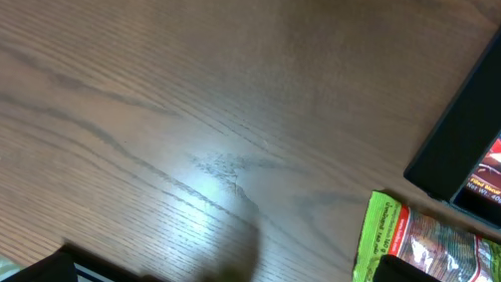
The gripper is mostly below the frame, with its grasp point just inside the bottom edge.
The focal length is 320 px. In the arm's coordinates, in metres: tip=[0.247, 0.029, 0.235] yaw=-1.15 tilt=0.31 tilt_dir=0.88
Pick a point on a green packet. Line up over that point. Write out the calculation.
Green packet: at (488, 270)
Spot straight below the gripper: (253, 147)
Gap right in the picture ~ 0.217 m
Gap up in the picture ~ -0.100 m
Picture right, in the arm's axes = (cos(yaw), sin(yaw)) = (cos(-1.15), sin(-1.15)) = (0.408, -0.913)
Picture up, in the arm's axes = (-sin(yaw), cos(yaw)) = (0.913, 0.408)
Move = gap right * picture right + gap up * picture up = 0.217 * (0.408, -0.913) + (-0.100) * (0.913, 0.408) = (-0.003, -0.239) m
New position = tip + move = (0.247, 0.029) + (-0.003, -0.239) = (0.244, -0.210) m
Distance to move = sqrt((-0.003)**2 + (-0.239)**2) = 0.239 m
Lined up before moving (within 0.02 m)? 0.239 >= 0.02, so no
